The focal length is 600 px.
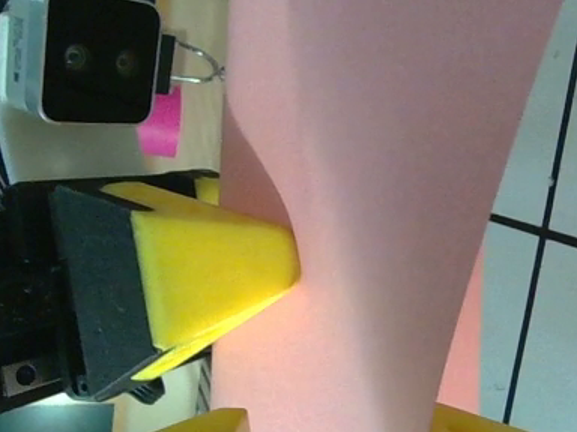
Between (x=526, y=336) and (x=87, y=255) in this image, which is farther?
(x=526, y=336)

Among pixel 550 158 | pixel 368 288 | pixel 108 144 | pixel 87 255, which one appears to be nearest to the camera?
pixel 368 288

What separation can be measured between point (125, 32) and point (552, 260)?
0.180 meters

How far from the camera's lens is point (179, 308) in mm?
143

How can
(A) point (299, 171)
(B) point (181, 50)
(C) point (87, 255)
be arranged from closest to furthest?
(A) point (299, 171) < (C) point (87, 255) < (B) point (181, 50)

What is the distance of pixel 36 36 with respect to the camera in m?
0.178

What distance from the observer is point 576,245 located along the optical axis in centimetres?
22.0

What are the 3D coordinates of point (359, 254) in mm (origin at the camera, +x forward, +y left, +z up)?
(115, -14, -7)

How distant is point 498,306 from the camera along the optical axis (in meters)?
0.259

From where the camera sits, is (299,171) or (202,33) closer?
(299,171)

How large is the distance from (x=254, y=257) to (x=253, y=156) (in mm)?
25

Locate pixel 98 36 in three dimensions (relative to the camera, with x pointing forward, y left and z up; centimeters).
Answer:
(19.2, 6.1, 5.7)

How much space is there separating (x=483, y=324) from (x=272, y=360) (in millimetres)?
152

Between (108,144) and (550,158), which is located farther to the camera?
(550,158)

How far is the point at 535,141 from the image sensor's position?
0.801 feet

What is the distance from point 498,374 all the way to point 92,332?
17.7 cm

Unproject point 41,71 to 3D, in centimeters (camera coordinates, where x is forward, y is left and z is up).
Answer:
(18.0, 7.4, 4.3)

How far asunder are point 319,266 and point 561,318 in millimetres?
137

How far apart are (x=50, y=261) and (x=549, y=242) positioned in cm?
18.3

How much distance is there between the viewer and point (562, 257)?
0.740 feet

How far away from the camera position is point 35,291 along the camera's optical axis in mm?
178

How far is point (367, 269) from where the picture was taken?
113 mm

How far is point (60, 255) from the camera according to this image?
0.171 m
